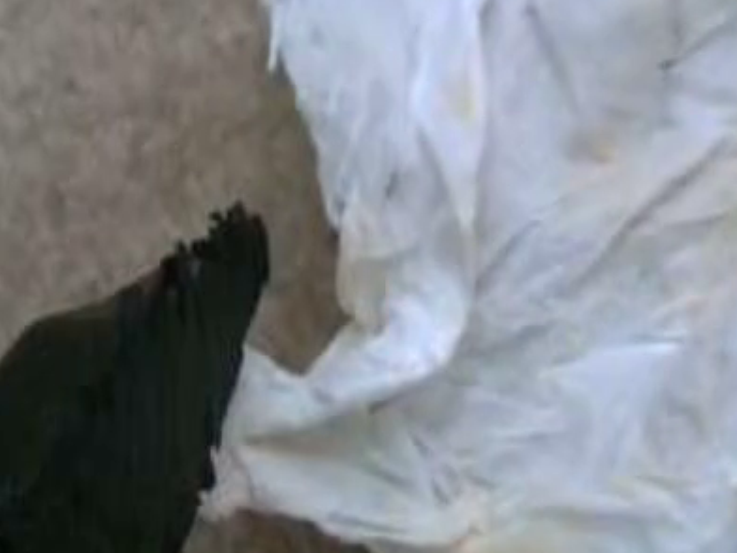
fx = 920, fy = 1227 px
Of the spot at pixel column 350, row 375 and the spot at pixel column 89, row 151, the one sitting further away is the spot at pixel column 89, row 151.
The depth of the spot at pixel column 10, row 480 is 8.4cm.
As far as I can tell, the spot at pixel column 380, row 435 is 12.4cm from the camera.
